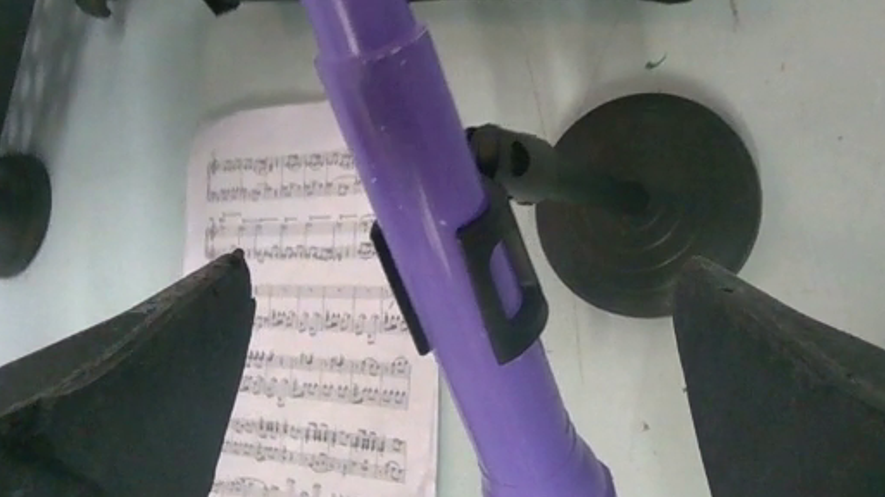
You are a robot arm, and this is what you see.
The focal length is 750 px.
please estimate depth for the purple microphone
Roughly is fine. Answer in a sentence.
In camera coordinates, the purple microphone has a depth of 20 centimetres.
